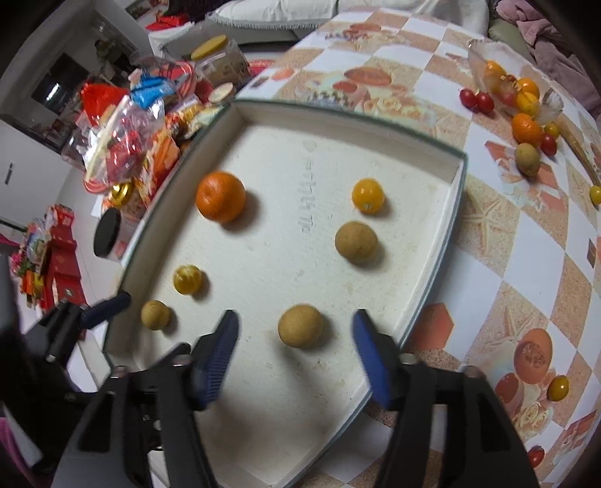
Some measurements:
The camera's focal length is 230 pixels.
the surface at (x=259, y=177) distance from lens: 18.1 centimetres
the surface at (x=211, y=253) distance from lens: 17.7 centimetres
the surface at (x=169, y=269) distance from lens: 18.9 centimetres
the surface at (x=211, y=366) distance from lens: 7.4 centimetres
